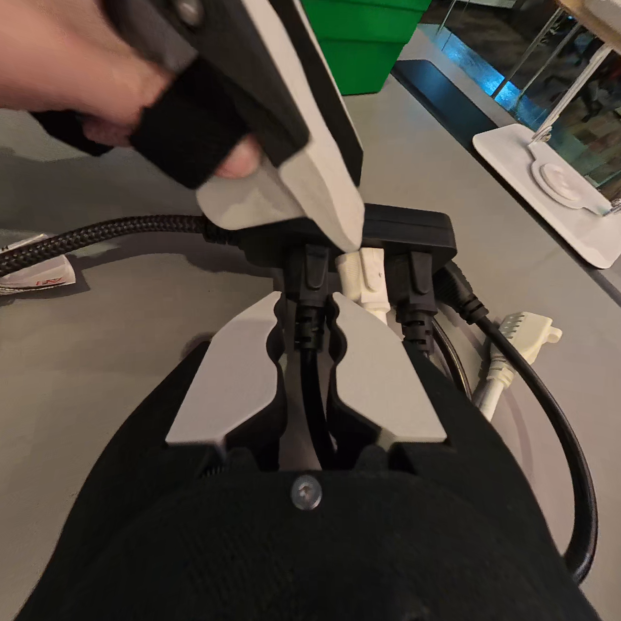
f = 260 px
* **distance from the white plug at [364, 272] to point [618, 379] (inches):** 11.0
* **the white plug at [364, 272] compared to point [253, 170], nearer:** point [253, 170]
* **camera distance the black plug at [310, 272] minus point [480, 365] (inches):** -2.8
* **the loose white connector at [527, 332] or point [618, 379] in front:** loose white connector at [527, 332]
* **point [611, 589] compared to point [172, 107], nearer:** point [172, 107]
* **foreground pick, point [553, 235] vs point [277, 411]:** point [277, 411]
